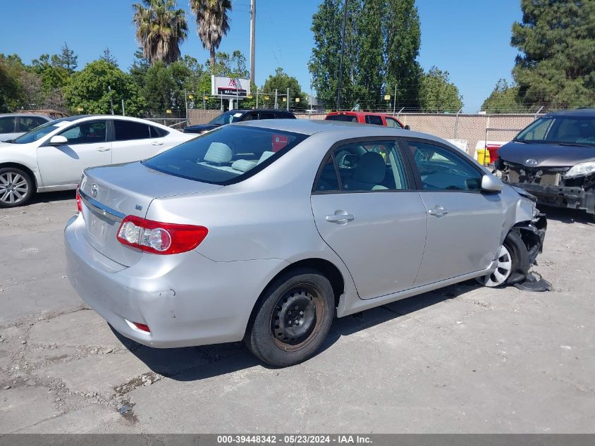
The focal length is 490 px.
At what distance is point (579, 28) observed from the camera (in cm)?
3758

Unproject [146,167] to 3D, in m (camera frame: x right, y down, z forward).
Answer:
(-1.17, -0.43, 3.81)

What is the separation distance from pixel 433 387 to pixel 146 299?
2.02 meters

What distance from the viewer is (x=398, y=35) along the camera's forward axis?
40086 millimetres

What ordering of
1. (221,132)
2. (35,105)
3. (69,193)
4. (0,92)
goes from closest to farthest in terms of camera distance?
1. (221,132)
2. (69,193)
3. (0,92)
4. (35,105)

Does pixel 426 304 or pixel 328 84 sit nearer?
pixel 426 304

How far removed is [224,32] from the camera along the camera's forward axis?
1556 inches

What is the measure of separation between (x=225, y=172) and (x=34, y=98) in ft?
127

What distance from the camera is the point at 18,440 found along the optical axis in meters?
2.68

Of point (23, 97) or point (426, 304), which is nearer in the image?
point (426, 304)

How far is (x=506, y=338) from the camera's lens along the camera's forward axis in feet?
13.7

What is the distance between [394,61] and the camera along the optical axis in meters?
40.9

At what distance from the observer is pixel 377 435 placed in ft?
9.38

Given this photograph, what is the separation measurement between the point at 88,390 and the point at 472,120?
22.5 metres

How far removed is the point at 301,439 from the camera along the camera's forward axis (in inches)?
110

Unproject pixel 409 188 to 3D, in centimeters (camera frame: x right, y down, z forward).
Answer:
(93, -29, 409)

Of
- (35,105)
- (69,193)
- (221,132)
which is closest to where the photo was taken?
(221,132)

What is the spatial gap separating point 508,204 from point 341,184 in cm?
223

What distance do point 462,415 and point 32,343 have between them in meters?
3.16

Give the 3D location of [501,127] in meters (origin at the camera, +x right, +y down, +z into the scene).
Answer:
(9.31, -4.37, 22.43)

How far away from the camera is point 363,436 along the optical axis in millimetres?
2842

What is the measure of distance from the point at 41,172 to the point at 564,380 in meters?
8.48
